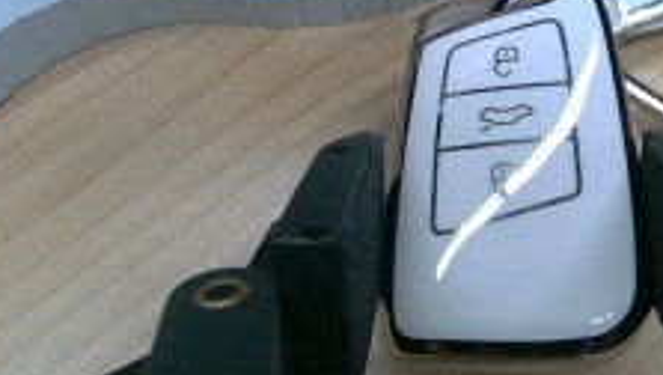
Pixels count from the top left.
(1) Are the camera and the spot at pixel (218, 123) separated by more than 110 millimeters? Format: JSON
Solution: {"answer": true}
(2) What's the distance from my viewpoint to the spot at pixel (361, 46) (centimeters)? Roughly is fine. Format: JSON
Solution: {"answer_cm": 16}
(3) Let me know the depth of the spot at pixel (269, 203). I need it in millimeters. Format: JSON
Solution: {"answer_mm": 142}
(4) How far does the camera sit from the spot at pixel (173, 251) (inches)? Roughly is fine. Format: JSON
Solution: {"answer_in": 6}
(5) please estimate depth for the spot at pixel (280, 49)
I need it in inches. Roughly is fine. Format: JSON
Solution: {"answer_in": 6}
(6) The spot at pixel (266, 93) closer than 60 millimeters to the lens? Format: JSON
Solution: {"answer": false}
